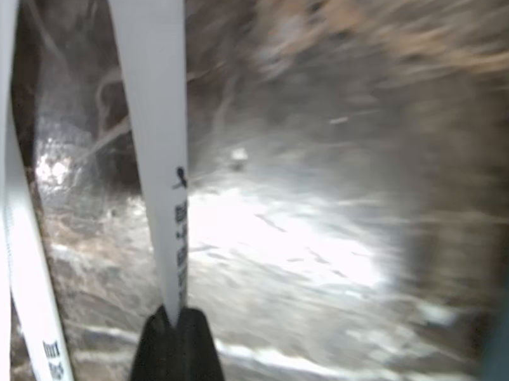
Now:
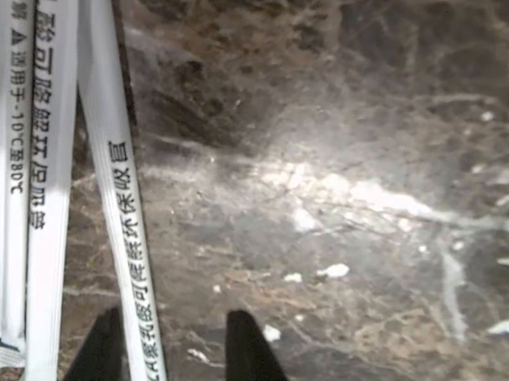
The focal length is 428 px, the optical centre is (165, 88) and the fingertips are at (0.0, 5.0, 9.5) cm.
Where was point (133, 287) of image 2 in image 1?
out of view
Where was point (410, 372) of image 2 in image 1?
out of view
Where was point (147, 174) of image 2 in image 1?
[80, 357]
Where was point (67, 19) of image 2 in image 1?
out of view
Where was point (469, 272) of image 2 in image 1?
out of view
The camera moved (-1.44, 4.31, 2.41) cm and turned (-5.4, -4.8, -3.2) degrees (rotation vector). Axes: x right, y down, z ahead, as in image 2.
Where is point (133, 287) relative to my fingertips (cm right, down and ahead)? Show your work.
In image 1: out of view, so can't triangulate
Estimated depth ≈ 12.7 cm
Right of the camera ≈ -1.0 cm
Down from the camera ≈ 5.5 cm
Offset = (right, down, depth) - fingertips = (-1.0, 5.5, 12.7) - (0.0, 5.0, 9.5) = (-1.0, 0.5, 3.2) cm
If I closed now, would that point be between the fingertips? no
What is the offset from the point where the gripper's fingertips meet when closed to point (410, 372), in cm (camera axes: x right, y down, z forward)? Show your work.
In image 1: out of view, so can't triangulate
Estimated depth ≈ 13.7 cm
Right of the camera ≈ 7.9 cm
Down from the camera ≈ 8.6 cm
Offset = (right, down, depth) - fingertips = (7.9, 8.6, 13.7) - (0.0, 5.0, 9.5) = (7.9, 3.6, 4.2) cm
If I closed now, would that point be between the fingertips? no
